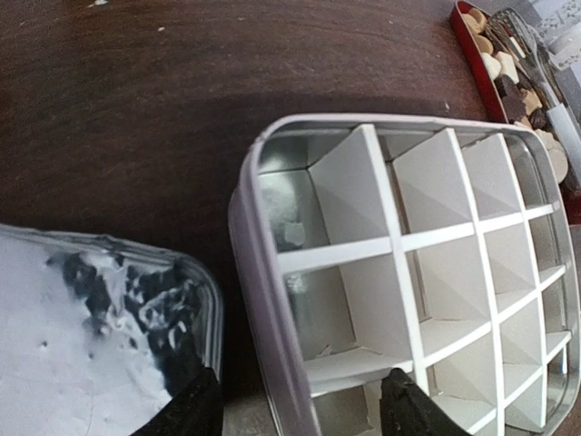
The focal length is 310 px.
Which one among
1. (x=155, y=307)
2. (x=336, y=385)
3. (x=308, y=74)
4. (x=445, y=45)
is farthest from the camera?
(x=445, y=45)

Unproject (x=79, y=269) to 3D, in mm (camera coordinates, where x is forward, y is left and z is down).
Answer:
(107, 94, 18)

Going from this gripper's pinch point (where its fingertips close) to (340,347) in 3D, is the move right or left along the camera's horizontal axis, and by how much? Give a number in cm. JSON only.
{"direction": "right", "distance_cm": 1.9}

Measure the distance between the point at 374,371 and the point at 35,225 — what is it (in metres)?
0.155

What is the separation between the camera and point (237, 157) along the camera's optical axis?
0.462 ft

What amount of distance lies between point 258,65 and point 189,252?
0.353 ft

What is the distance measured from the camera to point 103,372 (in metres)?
0.103

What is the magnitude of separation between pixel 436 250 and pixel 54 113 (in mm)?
205

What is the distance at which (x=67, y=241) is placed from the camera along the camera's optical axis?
10.7 cm

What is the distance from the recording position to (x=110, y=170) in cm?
12.0

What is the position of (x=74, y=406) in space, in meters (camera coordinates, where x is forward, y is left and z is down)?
(0.095, 0.100, 0.080)

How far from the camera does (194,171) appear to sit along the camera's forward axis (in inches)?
5.25

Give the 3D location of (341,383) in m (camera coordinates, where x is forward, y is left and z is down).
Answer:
(0.091, -0.014, 0.052)

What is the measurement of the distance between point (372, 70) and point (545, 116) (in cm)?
19.9

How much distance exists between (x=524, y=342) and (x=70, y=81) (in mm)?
285

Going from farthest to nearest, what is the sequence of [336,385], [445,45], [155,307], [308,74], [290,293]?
[445,45], [308,74], [290,293], [155,307], [336,385]

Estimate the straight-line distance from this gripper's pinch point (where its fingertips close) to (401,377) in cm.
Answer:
3.3

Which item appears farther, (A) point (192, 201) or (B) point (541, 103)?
(B) point (541, 103)

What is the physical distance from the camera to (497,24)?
21.9 cm

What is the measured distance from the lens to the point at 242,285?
0.124m

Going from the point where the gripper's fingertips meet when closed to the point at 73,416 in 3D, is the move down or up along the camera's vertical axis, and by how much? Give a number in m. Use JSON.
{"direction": "down", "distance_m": 0.032}

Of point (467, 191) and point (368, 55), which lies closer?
point (467, 191)

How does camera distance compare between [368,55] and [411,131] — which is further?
[368,55]

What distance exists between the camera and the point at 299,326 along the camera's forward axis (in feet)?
0.436

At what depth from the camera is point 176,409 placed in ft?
0.217

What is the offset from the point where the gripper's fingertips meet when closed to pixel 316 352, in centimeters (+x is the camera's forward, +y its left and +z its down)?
(4.0, -0.7, 0.5)

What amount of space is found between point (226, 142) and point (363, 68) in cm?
10.6
